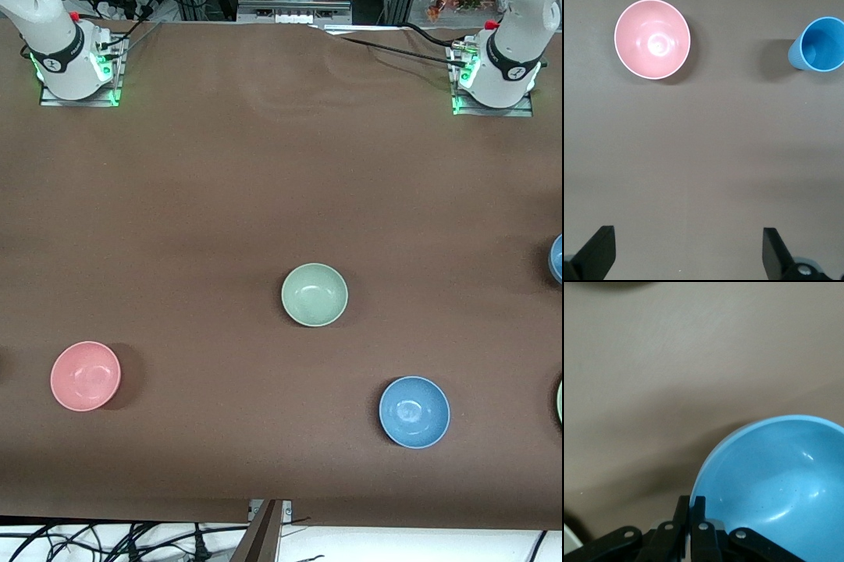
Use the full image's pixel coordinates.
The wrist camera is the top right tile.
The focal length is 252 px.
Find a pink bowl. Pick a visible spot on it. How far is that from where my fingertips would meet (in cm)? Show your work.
Where the fingertips would meet: at (691, 232), depth ≈ 16.4 cm
Pink bowl: at (652, 39), depth ≈ 48.1 cm
Ahead = object depth − fingertip depth = 48.1 − 16.4 = 31.7 cm
Right of the fingertips ≈ -9.5 cm
Down from the fingertips ≈ -25.6 cm
Total distance = √(ahead² + right² + down²) = √(31.7² + (-9.5)² + (-25.6)²) = 41.8 cm
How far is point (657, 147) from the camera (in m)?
0.530
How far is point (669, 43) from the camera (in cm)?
48.2
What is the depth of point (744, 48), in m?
0.492
